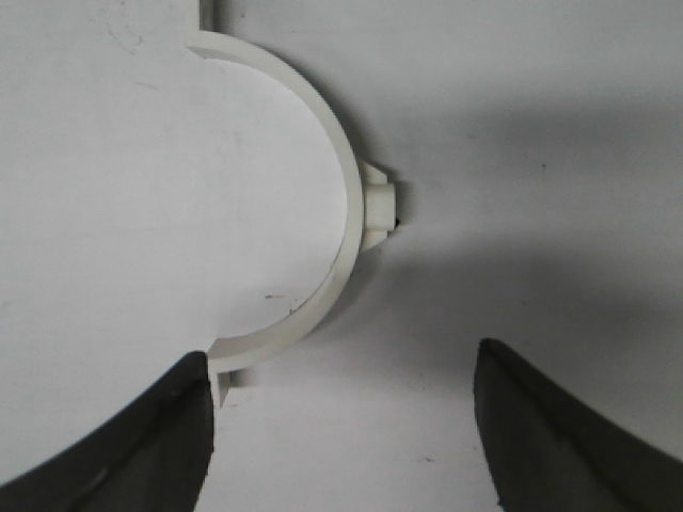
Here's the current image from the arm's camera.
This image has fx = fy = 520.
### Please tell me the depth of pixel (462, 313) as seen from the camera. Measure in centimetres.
21.5 centimetres

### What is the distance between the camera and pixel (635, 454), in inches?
2.8 inches

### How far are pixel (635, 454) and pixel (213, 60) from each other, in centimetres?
18.5 centimetres

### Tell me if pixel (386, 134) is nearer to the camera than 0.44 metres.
yes

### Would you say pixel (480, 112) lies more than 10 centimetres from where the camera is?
yes

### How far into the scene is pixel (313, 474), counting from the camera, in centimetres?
22.7 centimetres

